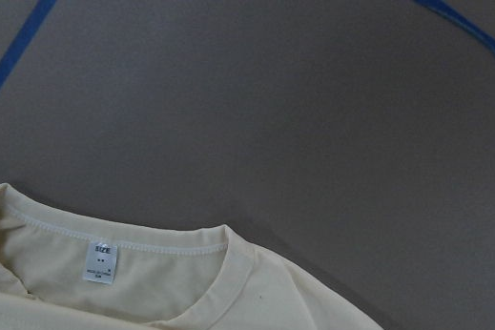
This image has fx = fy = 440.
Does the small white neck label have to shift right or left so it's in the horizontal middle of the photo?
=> right
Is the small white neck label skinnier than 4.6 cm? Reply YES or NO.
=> YES
